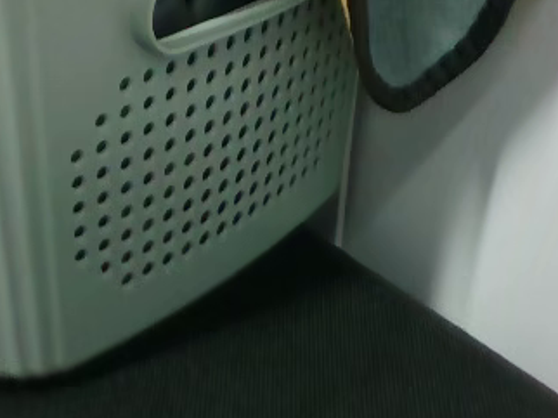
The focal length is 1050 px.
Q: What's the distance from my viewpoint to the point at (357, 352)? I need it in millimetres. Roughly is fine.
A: Around 423 millimetres.
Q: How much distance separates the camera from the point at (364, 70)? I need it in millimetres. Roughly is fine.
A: Around 384 millimetres.
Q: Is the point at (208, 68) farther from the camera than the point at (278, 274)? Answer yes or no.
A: No.
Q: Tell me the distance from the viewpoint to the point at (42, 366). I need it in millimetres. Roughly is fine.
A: Around 384 millimetres.
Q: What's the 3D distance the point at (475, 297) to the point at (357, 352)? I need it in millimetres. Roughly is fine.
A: Around 95 millimetres.
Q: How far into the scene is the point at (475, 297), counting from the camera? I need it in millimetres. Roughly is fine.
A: Around 494 millimetres.
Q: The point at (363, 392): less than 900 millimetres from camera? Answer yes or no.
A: Yes.
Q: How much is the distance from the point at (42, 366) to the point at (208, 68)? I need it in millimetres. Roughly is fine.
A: Around 125 millimetres.
